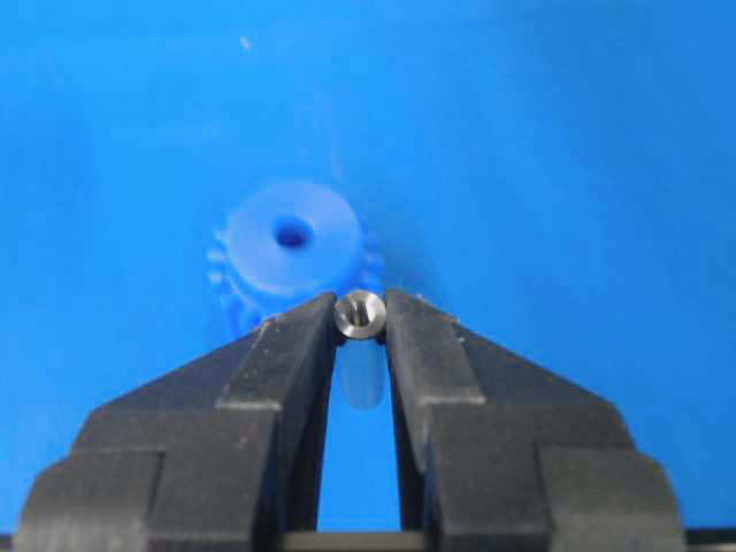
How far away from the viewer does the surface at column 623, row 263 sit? roughly 315 mm
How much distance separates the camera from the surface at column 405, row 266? roughly 309 mm
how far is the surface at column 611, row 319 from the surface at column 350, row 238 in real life roughly 114 mm
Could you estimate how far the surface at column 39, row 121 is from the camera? roughly 342 mm
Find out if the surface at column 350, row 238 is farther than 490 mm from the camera no
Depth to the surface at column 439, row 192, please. roughly 330 mm
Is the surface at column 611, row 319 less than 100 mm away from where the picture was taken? no
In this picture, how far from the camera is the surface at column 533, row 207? roughly 329 mm
